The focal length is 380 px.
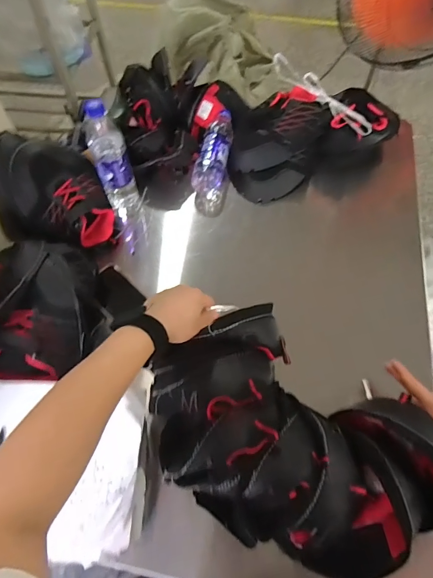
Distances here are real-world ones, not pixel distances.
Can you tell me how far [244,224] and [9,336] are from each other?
0.507 metres

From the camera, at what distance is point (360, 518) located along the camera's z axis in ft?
1.580

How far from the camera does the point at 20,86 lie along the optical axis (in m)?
1.162

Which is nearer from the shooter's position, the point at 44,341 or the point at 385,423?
the point at 385,423

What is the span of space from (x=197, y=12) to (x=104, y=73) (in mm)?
471

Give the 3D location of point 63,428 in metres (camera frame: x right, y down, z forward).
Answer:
(-0.131, 0.120, 0.324)

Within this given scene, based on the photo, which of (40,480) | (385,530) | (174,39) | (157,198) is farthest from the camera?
(174,39)

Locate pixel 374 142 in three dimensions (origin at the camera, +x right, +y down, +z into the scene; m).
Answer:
(0.346, -0.319, 0.825)

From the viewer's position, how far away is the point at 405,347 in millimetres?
680

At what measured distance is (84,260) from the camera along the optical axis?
692mm

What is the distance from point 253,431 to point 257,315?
0.162 meters

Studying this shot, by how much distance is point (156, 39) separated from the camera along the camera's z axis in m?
1.424

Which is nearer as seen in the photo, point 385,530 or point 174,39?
point 385,530

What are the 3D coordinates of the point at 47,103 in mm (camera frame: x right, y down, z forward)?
(-558, -611, 1246)

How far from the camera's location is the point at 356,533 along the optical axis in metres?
0.477

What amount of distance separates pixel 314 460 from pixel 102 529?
26.4 centimetres

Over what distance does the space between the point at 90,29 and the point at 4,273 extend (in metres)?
0.877

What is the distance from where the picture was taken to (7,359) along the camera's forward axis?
1.786 feet

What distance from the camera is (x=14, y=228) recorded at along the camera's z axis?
2.315ft

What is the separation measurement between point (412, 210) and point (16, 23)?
0.989m

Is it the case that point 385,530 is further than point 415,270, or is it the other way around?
point 415,270

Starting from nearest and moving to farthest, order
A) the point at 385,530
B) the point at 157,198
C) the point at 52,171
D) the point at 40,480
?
the point at 40,480
the point at 385,530
the point at 52,171
the point at 157,198

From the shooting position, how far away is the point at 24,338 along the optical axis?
55.3 cm
